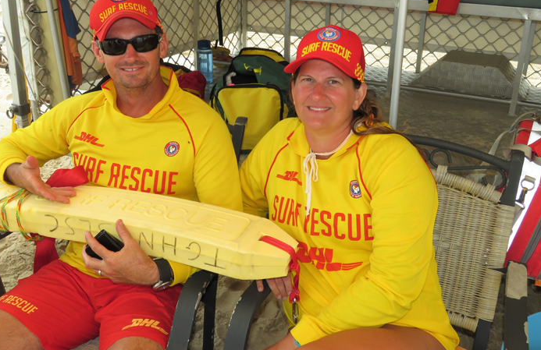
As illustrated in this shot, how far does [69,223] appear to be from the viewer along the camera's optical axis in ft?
3.50

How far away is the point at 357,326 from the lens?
99cm

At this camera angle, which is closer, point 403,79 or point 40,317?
point 40,317

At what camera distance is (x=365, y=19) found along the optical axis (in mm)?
4210

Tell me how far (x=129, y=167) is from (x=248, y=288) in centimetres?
48

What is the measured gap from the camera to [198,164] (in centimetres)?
120

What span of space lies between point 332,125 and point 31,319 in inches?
34.1

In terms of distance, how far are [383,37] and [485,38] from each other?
0.86m

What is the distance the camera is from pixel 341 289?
111 centimetres

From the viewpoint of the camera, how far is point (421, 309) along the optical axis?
105 cm

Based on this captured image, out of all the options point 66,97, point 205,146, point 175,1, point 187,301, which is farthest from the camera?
point 175,1

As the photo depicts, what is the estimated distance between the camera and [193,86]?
2029 millimetres

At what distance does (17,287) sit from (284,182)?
0.75 metres

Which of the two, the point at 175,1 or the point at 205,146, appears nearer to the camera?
the point at 205,146

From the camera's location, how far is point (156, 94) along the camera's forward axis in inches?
49.9

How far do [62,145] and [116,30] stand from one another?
40 centimetres

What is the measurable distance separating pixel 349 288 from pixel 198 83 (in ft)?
4.49

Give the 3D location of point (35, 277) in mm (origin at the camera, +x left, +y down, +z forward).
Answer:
(635, 276, 1199)

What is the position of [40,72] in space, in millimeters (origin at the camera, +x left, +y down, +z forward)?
(1095, -492, 2106)

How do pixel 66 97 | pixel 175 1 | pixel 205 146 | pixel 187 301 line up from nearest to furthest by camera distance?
pixel 187 301 → pixel 205 146 → pixel 66 97 → pixel 175 1

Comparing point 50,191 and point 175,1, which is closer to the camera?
point 50,191

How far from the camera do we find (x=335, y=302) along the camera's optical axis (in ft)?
3.35

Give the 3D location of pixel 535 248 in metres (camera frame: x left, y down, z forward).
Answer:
(-0.77, 0.21, 1.32)
